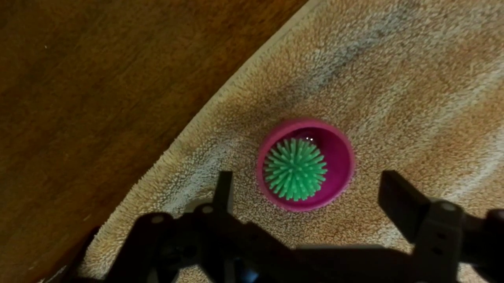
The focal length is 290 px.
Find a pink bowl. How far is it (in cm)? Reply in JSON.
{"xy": [339, 167], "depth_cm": 17.7}
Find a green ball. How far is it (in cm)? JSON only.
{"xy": [296, 169], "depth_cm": 16.7}
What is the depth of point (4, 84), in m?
0.173
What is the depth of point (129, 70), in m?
0.176
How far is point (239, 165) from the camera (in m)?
0.203
